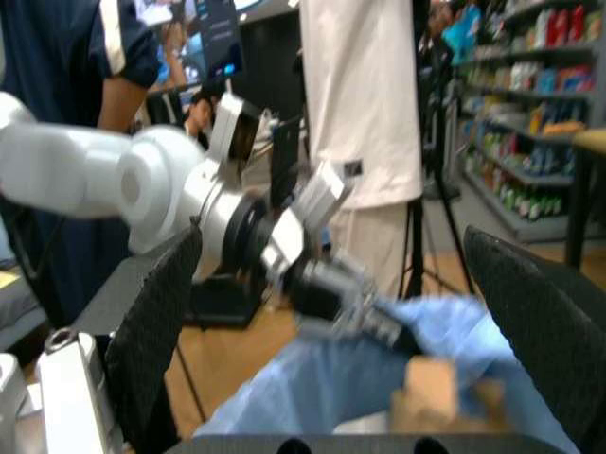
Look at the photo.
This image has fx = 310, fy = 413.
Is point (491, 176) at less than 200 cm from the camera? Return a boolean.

false

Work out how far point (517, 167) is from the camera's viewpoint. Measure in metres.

2.390 m

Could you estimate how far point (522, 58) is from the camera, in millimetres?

2575 mm

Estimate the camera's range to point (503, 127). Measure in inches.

110.9 in

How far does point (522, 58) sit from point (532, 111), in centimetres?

50.3 cm

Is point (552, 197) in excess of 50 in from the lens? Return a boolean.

true

